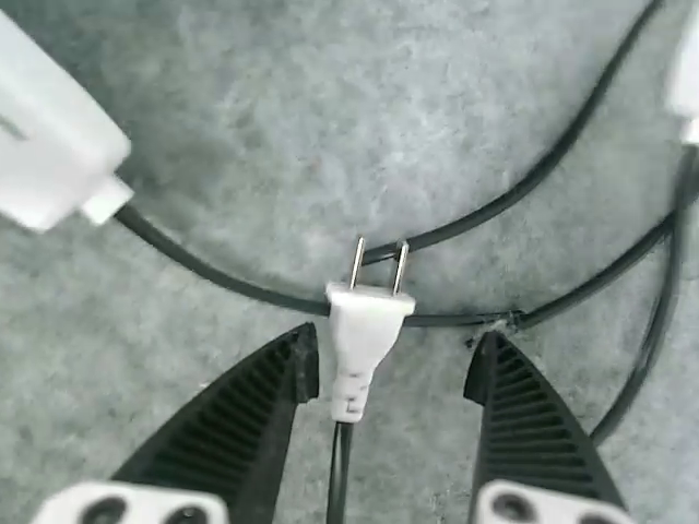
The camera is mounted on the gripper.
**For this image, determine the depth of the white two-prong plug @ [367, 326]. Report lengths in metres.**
~0.135 m

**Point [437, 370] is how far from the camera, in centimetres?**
~17.1 cm

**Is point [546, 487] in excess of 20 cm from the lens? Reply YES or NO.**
NO

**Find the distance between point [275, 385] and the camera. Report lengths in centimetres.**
~10.8 cm

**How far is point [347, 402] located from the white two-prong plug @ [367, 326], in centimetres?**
~2.4 cm

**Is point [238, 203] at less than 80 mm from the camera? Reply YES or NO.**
NO

